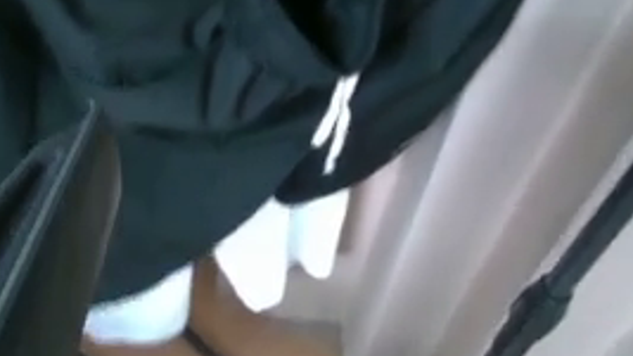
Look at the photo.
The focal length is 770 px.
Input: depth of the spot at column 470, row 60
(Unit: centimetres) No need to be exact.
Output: Around 67 cm.
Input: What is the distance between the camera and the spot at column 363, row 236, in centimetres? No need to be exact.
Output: Around 107 cm.
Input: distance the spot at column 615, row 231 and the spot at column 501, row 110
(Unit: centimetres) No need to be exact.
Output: Around 35 cm.
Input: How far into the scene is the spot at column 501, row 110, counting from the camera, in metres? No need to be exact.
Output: Around 0.79 m.
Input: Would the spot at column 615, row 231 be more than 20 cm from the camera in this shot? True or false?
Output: True.
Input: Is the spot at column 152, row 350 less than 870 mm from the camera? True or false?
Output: False.
